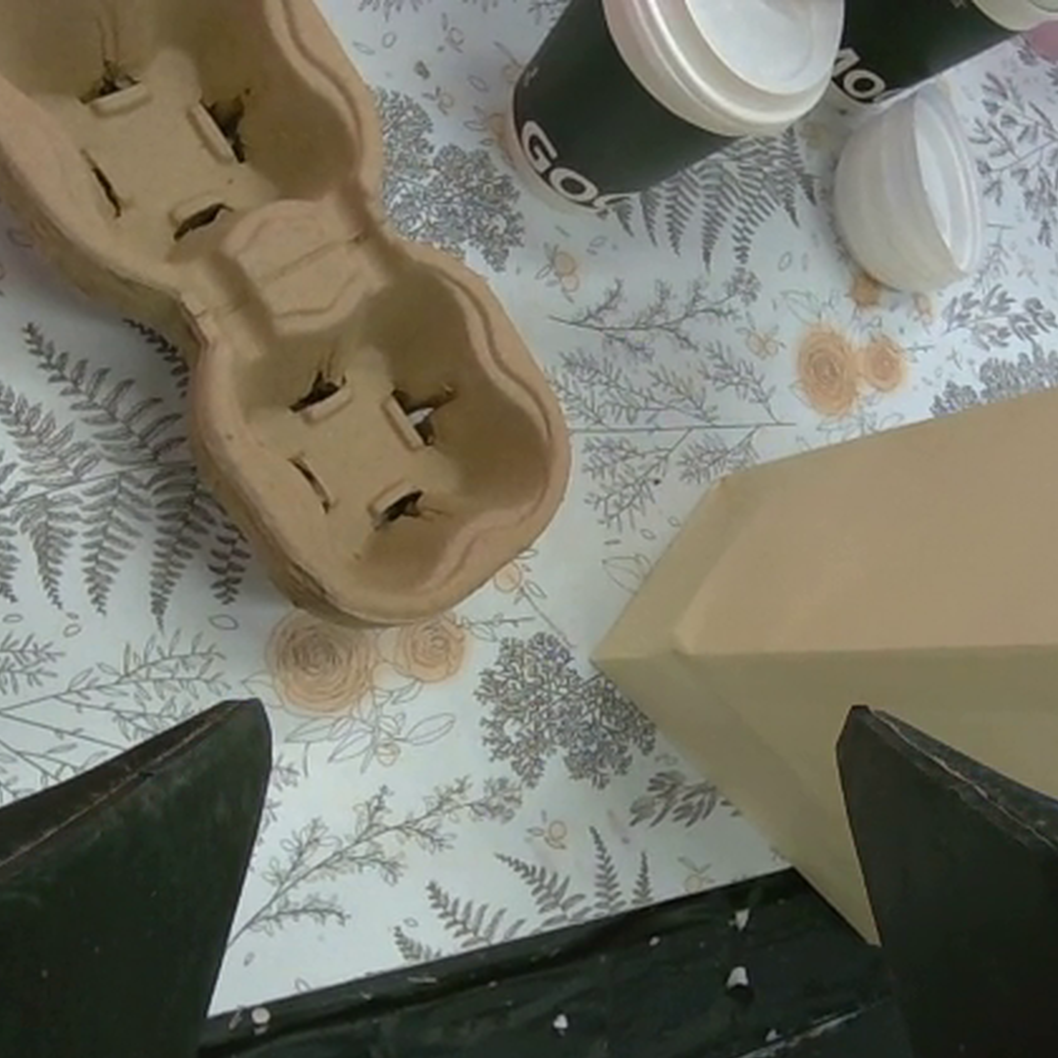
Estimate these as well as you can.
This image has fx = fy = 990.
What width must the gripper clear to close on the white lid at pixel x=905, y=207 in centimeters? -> Roughly 7.6 centimetres
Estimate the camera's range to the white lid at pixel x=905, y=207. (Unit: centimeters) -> Roughly 46.1 centimetres
